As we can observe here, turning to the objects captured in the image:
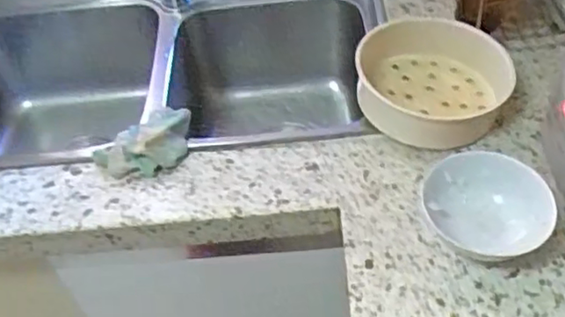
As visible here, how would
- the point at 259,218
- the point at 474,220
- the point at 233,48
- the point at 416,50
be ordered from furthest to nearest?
the point at 233,48 → the point at 416,50 → the point at 259,218 → the point at 474,220

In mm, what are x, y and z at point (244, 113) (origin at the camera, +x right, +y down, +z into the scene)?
(-70, -83, 1206)

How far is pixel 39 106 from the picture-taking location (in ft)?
3.922

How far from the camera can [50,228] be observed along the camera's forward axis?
0.786m

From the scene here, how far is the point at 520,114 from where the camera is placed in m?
0.843

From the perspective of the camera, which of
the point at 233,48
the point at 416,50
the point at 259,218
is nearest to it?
the point at 259,218

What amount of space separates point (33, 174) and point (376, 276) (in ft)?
1.493

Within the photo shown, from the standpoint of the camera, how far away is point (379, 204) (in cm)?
76.3

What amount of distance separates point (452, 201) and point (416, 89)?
216mm

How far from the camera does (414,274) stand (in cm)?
69.5

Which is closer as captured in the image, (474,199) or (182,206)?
(474,199)

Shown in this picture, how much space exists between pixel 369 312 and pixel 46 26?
78.9 centimetres

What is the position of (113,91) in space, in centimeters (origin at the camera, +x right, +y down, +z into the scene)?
(-31.1, -12.3, 120.5)

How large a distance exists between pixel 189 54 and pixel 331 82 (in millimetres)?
256

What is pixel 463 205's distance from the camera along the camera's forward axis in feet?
2.340

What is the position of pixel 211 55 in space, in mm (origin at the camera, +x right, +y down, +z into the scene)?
(-124, -179, 1134)

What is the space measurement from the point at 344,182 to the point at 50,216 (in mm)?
359

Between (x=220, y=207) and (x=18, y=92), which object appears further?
(x=18, y=92)

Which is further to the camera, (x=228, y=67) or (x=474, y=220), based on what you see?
(x=228, y=67)

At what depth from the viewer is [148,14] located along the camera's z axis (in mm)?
1098

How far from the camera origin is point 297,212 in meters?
0.770

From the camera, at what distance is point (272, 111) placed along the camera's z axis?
1.202m

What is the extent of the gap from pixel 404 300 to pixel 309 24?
574 millimetres
